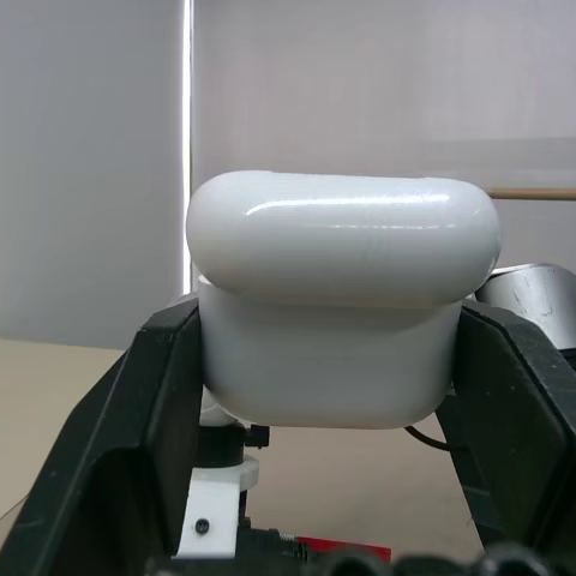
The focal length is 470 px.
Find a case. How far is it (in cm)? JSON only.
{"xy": [341, 317], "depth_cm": 8.4}
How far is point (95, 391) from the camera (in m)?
0.067
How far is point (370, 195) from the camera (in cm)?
7.4
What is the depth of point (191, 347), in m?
0.084
